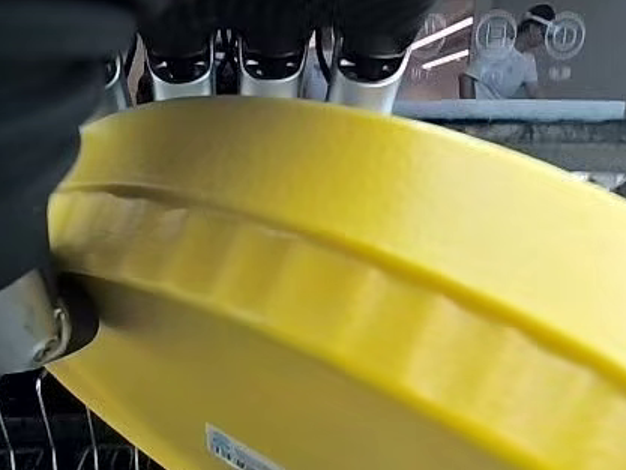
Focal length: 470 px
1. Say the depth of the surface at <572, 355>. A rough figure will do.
I'd estimate 65mm.
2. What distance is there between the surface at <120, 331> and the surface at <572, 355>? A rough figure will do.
Just about 79mm.
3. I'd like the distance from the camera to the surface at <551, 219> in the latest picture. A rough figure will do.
Approximately 70mm.
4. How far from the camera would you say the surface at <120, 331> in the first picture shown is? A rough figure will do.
It's about 97mm away.
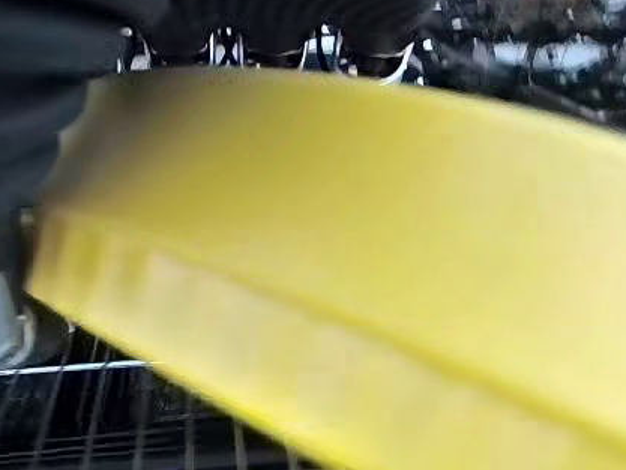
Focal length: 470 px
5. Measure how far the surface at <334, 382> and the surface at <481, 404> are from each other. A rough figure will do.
17mm
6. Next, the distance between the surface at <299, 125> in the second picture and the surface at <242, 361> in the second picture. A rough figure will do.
approx 36mm
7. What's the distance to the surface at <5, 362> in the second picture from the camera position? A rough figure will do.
Close to 80mm.
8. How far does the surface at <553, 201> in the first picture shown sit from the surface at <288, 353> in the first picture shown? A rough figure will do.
41mm
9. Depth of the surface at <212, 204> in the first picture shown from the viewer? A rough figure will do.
The surface at <212, 204> in the first picture shown sits about 76mm away.
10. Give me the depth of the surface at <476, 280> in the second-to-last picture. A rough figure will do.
Maybe 67mm.
